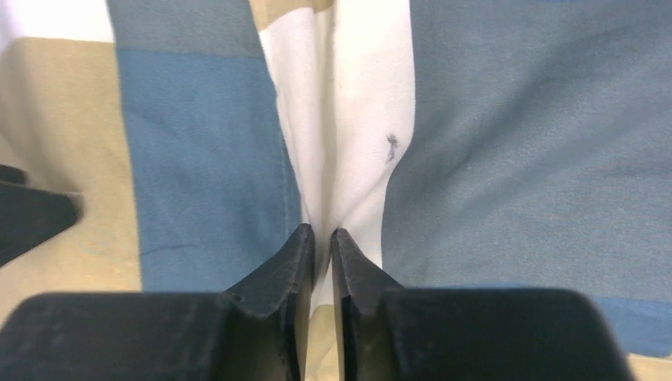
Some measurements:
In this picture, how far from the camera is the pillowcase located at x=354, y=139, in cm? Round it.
14

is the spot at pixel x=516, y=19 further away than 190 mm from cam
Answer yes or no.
no

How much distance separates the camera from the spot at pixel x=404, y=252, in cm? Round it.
16

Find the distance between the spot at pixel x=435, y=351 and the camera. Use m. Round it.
0.03

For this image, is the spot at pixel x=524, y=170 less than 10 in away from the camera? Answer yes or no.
yes

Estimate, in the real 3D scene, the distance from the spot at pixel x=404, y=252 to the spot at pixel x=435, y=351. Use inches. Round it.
5

